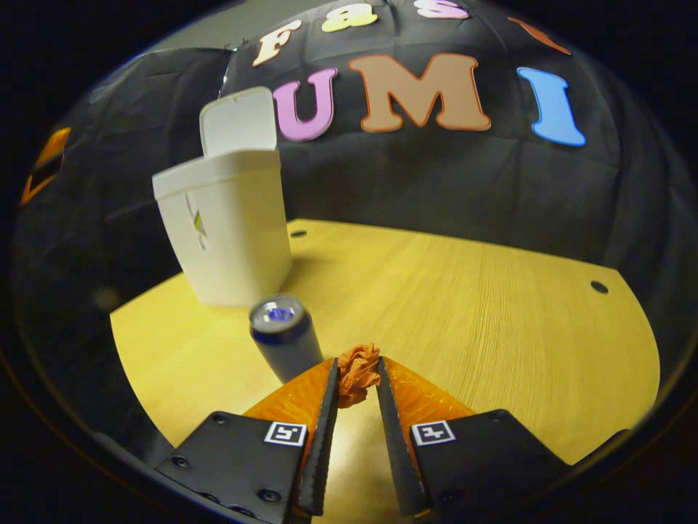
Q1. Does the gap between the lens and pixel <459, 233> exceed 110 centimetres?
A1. Nope

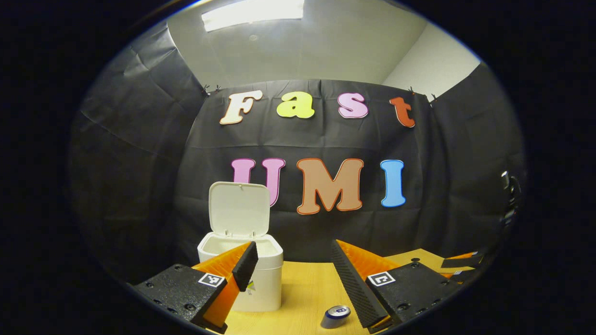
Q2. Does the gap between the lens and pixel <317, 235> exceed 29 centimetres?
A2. Yep

